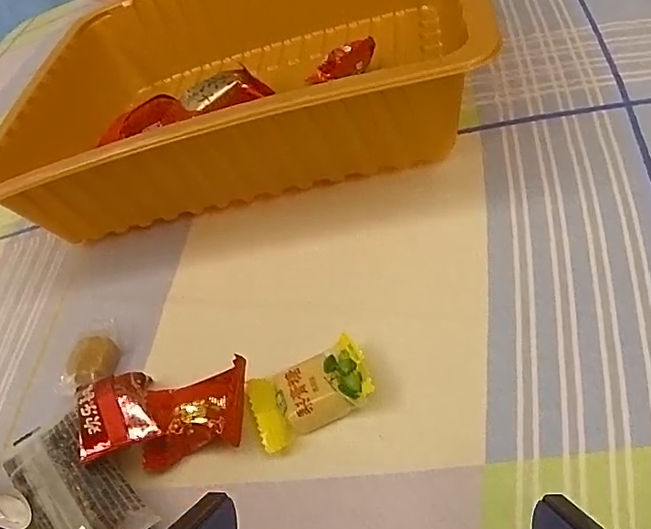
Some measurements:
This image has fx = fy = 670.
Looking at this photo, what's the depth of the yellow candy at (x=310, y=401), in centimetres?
23.3 centimetres
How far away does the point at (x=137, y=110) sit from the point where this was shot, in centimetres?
38.3 centimetres
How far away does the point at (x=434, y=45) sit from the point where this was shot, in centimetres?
37.8 centimetres
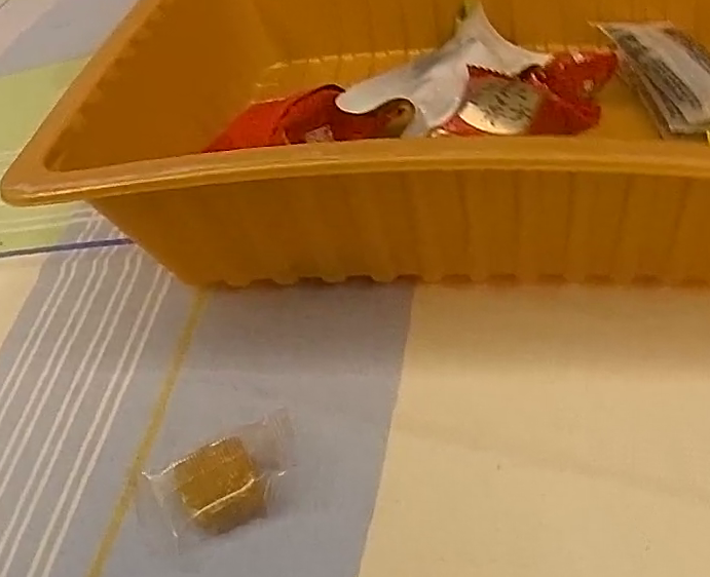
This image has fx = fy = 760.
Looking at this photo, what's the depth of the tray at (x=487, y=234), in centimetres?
21.4 centimetres
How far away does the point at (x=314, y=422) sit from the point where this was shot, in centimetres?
21.4 centimetres
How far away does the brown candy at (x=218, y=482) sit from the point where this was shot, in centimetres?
19.3 centimetres
